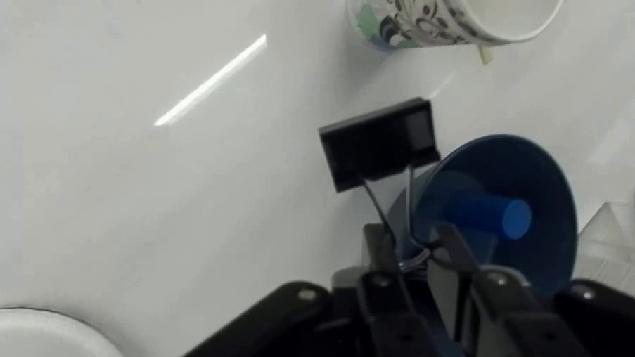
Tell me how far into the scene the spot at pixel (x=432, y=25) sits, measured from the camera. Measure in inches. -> 11.7 in.
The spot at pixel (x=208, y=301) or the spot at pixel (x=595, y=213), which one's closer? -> The spot at pixel (x=208, y=301).
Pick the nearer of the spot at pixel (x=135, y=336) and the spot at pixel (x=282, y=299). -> The spot at pixel (x=282, y=299).
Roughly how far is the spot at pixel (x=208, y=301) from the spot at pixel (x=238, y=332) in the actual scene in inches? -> 10.0 in.
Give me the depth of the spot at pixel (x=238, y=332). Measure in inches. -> 4.1 in.
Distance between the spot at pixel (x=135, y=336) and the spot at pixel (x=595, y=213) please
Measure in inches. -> 17.9 in.
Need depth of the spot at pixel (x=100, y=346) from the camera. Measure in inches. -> 12.1 in.
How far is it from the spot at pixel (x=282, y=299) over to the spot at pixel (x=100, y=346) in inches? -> 9.3 in.
